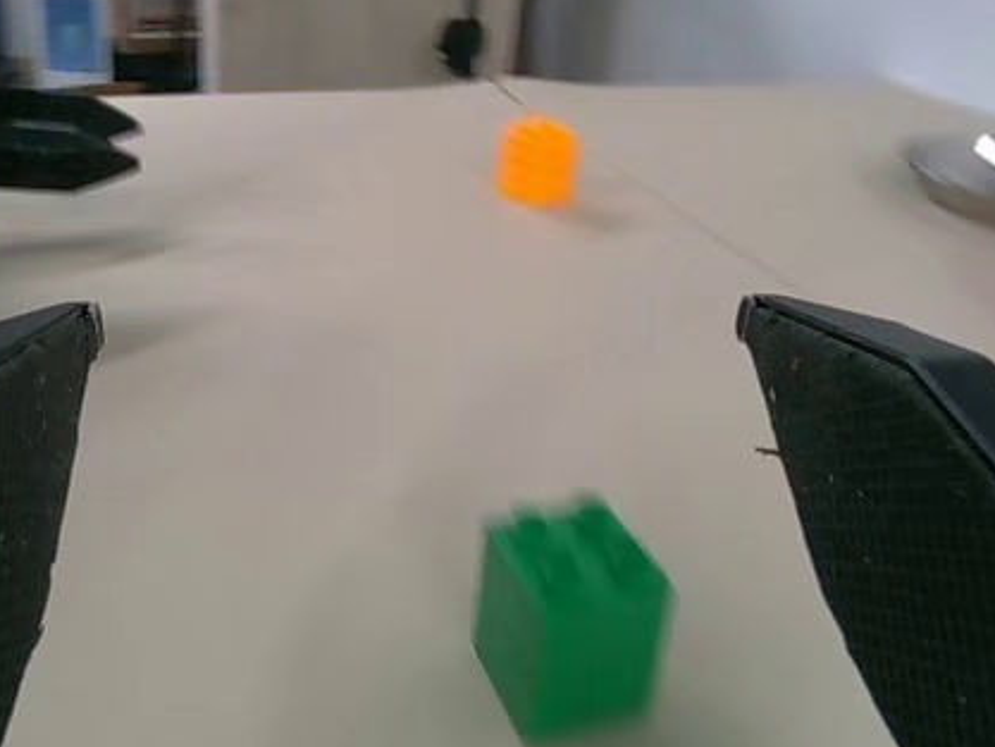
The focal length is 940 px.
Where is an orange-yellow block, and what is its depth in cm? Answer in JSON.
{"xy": [535, 158], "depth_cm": 52.9}
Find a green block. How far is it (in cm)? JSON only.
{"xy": [576, 616], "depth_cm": 20.2}
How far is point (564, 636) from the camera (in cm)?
20.3
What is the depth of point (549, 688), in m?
0.209
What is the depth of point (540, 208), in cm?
53.3
